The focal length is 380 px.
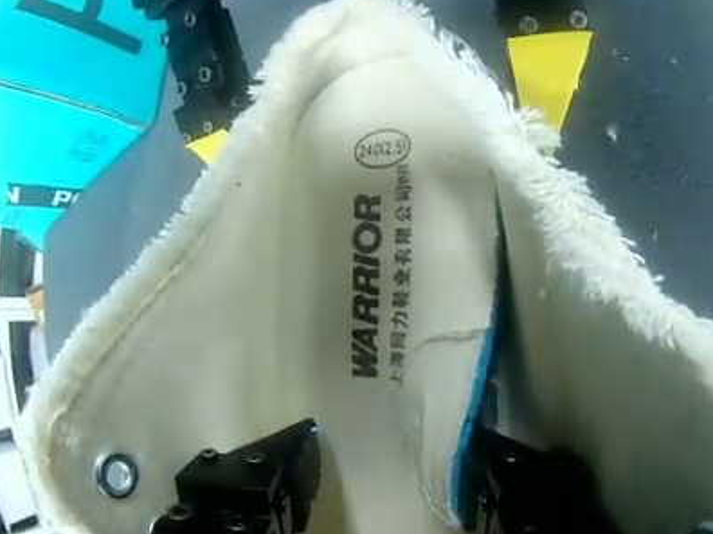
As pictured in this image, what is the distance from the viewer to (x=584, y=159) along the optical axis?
9.7 cm

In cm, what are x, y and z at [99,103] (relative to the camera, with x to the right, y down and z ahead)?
(-15.4, -9.9, 17.3)

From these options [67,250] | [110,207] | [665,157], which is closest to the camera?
[665,157]

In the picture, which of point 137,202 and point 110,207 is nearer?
point 137,202

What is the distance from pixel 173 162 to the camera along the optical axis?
0.641 feet

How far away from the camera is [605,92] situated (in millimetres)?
93

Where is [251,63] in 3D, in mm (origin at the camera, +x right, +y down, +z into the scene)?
(-55, -104, 170)

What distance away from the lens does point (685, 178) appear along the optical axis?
0.081m

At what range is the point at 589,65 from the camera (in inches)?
3.77

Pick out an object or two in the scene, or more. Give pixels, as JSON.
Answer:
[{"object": "white insole", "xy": [371, 279]}]

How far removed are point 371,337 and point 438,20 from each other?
120 millimetres

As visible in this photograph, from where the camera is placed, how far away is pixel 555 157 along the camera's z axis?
100 millimetres

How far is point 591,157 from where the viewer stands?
3.78 inches

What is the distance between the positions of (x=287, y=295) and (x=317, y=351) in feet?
0.062

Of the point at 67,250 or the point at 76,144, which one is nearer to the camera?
the point at 76,144

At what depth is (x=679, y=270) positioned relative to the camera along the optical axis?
0.266 feet

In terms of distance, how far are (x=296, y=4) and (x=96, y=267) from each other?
231mm

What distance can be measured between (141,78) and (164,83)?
0.019 meters
